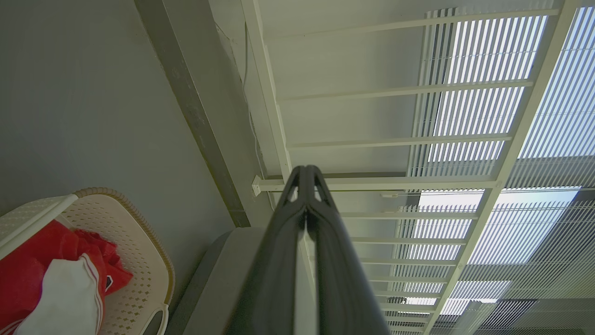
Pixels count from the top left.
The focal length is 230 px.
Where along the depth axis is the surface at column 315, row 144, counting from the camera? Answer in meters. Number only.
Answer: 0.843
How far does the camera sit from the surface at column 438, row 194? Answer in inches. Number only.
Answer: 39.6
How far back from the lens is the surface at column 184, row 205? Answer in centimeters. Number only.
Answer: 66.0
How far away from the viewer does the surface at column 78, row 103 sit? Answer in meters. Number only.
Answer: 0.396
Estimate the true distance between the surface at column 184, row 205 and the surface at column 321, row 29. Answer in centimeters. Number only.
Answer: 76.0
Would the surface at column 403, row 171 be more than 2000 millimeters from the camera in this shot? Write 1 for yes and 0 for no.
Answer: 0
